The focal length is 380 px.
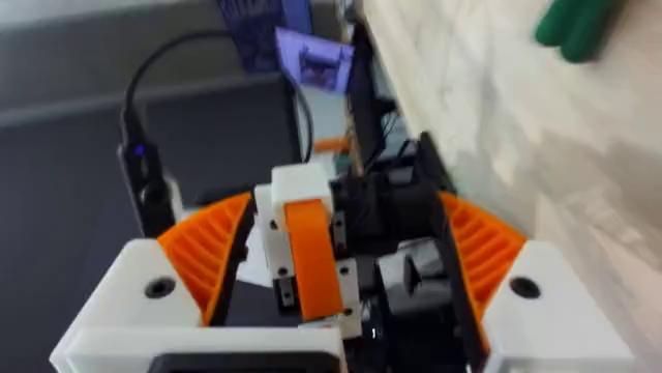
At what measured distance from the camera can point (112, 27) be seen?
5.274 ft

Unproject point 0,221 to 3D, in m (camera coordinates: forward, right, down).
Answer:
(1.840, -1.631, 0.196)

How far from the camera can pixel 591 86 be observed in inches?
7.39

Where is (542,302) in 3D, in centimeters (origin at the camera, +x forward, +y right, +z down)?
(10.9, 6.0, 3.5)

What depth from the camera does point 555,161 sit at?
0.228 m

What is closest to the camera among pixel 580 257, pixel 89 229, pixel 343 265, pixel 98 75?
pixel 580 257

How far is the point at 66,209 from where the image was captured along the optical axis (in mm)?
1882

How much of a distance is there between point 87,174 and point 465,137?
2102mm

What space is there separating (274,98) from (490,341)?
7.509 feet

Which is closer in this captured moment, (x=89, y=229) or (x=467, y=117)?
(x=467, y=117)

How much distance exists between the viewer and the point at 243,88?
7.449 ft

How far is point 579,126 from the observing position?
0.202 metres

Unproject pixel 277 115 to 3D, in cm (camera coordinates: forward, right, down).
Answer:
(226.3, -34.4, -39.2)

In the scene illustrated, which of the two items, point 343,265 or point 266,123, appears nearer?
point 343,265

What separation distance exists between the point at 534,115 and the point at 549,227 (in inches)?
2.91

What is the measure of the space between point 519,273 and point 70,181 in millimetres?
2271

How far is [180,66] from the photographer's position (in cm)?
195.9

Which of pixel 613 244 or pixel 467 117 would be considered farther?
pixel 467 117

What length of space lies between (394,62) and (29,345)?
2092 mm

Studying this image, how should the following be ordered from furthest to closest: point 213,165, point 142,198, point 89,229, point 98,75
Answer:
point 213,165 → point 89,229 → point 98,75 → point 142,198

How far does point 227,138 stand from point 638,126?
217.2cm

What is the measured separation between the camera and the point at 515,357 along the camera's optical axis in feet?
0.309

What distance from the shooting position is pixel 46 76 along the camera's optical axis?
1700 millimetres
